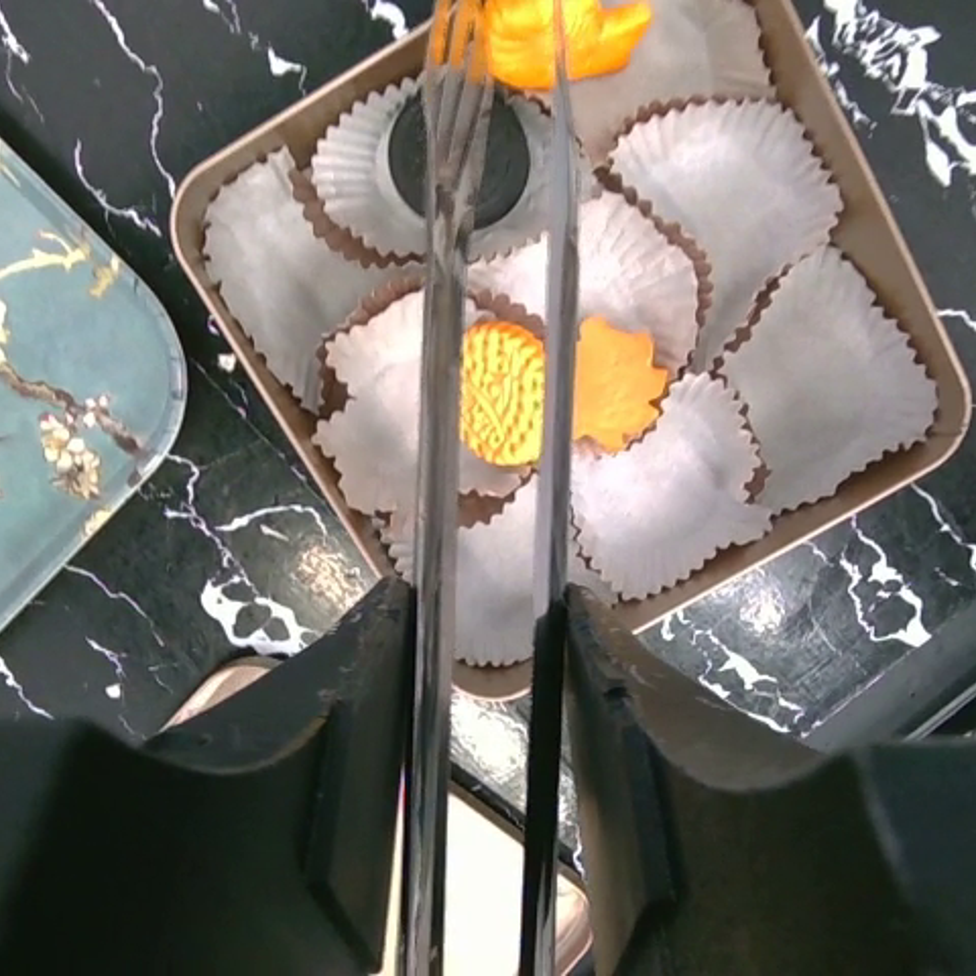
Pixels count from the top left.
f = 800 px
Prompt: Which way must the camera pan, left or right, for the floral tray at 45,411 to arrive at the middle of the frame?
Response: left

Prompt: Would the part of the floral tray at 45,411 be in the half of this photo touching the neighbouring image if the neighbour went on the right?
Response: no

